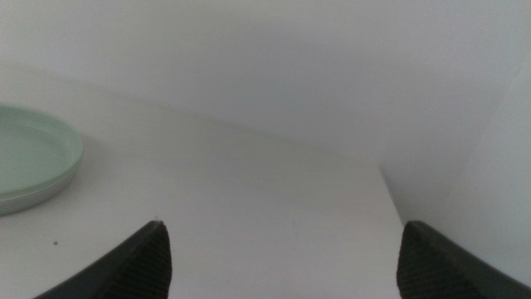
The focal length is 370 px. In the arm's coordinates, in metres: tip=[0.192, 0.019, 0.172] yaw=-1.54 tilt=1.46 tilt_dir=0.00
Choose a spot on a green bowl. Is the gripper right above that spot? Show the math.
Green bowl: pixel (29, 154)
Spot straight below the gripper: below the image
Gap right in the image ~ -0.224 m
Gap up in the image ~ 0.271 m
Image right, in the arm's axes = (cos(yaw), sin(yaw)) = (cos(-1.54), sin(-1.54)) = (0.031, -1.000)
Image up, in the arm's axes = (-sin(yaw), cos(yaw)) = (1.000, 0.031)
Move = gap right * image right + gap up * image up = -0.224 * (0.031, -1.000) + 0.271 * (1.000, 0.031) = (0.264, 0.232) m
Goal = tip + move = (0.192, 0.019) + (0.264, 0.232) = (0.456, 0.251) m
Length of the move = sqrt(0.264**2 + 0.232**2) = 0.351 m
Lined up (within 0.02 m)? 0.351 >= 0.02, so no
